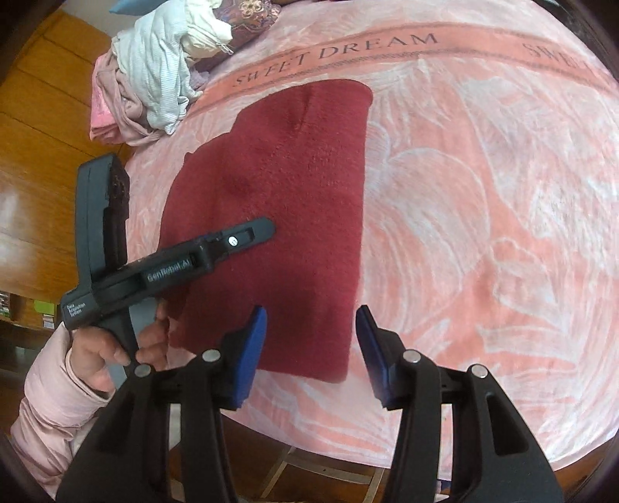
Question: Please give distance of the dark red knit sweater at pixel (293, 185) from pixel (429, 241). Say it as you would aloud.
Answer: twelve centimetres

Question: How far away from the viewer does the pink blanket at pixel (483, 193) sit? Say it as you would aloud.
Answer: sixteen centimetres

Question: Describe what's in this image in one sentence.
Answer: A gripper camera looks down at a folded dark red garment on a pink patterned bed, with a pile of clothes at the top left and a hand holding a black GenRobot.AI device on the left.

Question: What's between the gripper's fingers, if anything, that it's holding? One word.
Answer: nothing

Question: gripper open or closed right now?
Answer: open

